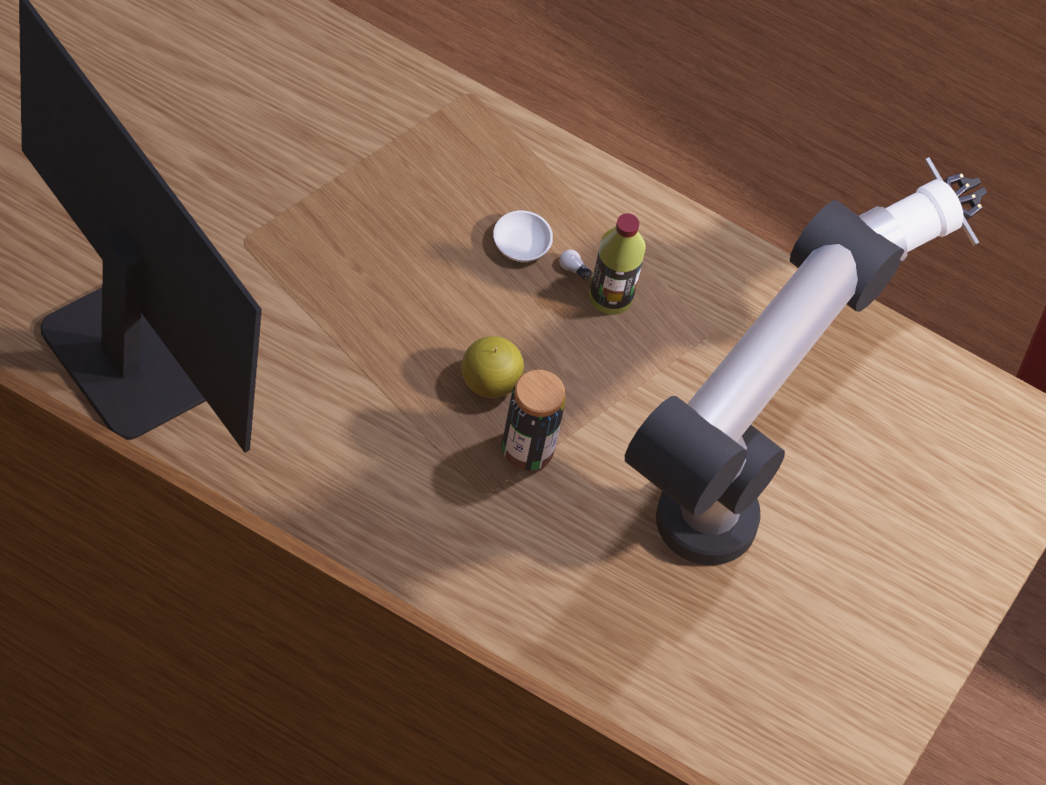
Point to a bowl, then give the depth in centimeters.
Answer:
[523,235], 509.7 centimeters

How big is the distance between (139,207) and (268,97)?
612 millimetres

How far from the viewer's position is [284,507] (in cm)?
484.3

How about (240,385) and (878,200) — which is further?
(878,200)

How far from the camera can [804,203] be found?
20.680 feet

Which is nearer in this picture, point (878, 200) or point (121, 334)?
point (121, 334)

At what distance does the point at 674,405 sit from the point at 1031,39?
7.213 ft

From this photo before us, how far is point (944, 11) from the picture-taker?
257.84 inches

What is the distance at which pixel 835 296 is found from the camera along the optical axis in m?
4.800

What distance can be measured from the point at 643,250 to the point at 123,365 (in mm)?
708

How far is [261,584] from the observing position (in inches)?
179.28

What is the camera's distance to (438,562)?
15.830ft

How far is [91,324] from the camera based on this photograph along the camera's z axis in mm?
4945

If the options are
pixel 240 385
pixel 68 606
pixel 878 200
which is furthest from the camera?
pixel 878 200

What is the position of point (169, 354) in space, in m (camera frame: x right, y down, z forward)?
(-0.470, -0.050, 4.933)

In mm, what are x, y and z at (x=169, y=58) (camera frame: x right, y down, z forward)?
(-495, -468, 5195)

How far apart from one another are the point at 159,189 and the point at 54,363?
0.491 metres

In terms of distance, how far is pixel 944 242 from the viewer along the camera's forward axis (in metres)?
6.292

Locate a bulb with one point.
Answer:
(574, 264)
